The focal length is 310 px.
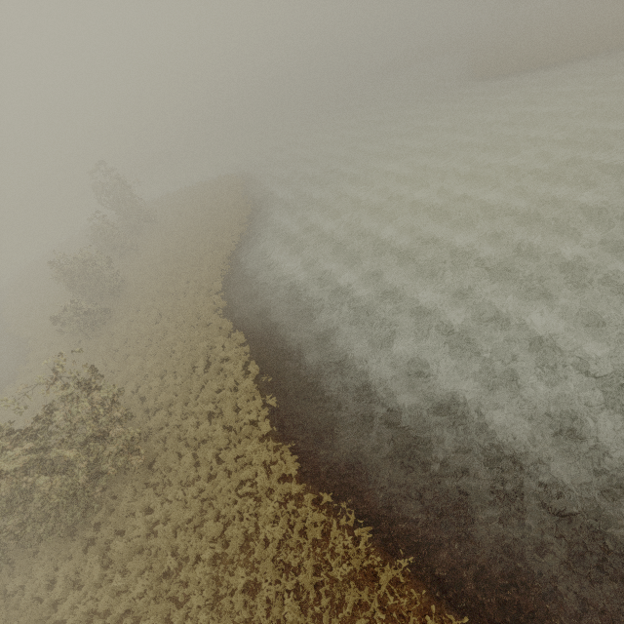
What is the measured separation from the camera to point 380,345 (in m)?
14.8

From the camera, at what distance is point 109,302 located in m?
26.1

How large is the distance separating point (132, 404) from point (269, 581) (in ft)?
38.3

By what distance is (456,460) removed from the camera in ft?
34.0

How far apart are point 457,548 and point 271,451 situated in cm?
665

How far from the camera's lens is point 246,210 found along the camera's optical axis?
1229 inches

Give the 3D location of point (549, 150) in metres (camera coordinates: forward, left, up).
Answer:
(23.28, -17.72, 12.04)

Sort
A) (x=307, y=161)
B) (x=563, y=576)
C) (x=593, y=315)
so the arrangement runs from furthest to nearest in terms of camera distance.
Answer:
(x=307, y=161) → (x=593, y=315) → (x=563, y=576)

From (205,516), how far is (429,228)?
65.0 ft

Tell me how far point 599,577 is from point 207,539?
11.0m

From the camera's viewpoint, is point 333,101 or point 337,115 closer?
point 337,115

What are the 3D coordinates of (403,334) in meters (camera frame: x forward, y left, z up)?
(14.88, -4.35, -1.09)

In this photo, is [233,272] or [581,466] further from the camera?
[233,272]

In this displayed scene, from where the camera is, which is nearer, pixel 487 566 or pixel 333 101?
pixel 487 566

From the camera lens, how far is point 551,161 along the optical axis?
72.7ft

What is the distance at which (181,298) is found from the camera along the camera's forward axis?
22344 mm

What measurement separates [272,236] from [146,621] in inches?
919

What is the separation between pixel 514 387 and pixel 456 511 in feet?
16.3

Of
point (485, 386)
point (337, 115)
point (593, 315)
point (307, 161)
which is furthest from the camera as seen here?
point (337, 115)

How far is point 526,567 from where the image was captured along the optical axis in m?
8.10
